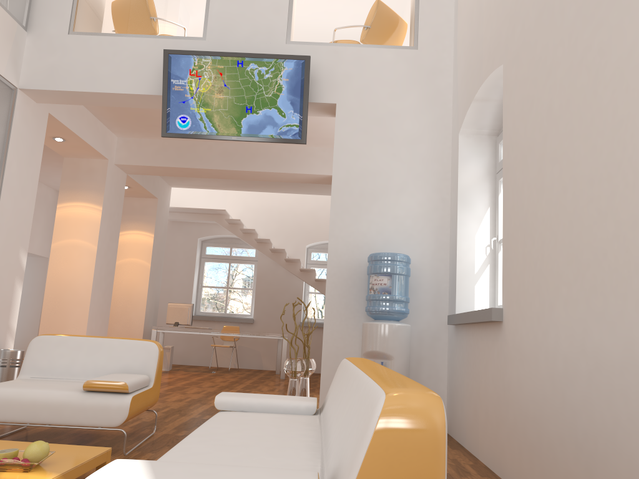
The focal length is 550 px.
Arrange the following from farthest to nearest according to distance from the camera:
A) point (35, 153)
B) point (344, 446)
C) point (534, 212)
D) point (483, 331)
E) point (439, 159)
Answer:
1. point (35, 153)
2. point (439, 159)
3. point (483, 331)
4. point (534, 212)
5. point (344, 446)

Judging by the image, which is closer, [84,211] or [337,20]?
[337,20]

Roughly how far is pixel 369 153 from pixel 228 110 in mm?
1406

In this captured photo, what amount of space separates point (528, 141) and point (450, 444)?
2.42 m

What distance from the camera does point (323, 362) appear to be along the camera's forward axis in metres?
4.96

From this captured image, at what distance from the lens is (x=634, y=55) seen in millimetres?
2013

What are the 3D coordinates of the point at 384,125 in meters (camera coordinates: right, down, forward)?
(0.63, -1.10, 5.33)

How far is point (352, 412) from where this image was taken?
162 cm

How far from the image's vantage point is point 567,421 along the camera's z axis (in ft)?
7.89

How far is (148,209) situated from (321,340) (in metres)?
4.27

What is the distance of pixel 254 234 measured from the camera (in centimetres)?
1101

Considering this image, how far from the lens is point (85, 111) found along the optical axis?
6.93 m

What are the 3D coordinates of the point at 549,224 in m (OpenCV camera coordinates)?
(1.13, -0.07, 2.73)

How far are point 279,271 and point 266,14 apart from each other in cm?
668

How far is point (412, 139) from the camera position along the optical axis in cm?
529

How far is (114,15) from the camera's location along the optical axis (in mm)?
5610

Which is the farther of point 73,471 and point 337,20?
point 337,20

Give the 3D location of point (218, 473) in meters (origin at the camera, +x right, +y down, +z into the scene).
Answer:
(-0.25, 0.57, 1.35)

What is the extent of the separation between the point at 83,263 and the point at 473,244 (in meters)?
5.24

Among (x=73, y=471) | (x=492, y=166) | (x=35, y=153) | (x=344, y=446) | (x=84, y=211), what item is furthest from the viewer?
(x=84, y=211)

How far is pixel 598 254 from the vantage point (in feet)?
7.24

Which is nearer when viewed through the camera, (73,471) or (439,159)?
(73,471)

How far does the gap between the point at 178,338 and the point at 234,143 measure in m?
5.14
